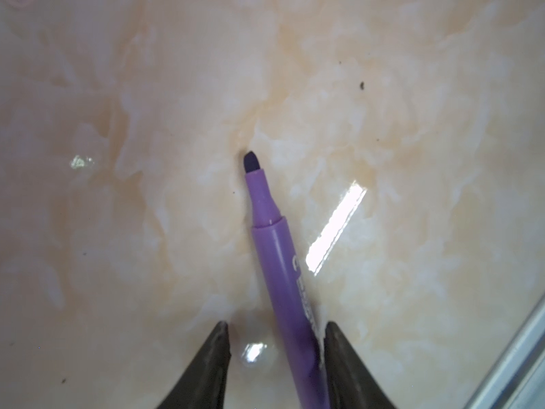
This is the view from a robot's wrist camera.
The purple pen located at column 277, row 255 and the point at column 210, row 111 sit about 5.9 centimeters from each other.
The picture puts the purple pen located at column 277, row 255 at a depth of 8.7 centimeters.
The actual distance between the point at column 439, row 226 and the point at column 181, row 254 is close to 11.6 centimeters.
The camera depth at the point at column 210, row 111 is 9.2 centimeters.
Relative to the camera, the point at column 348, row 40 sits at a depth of 9.4 centimeters.
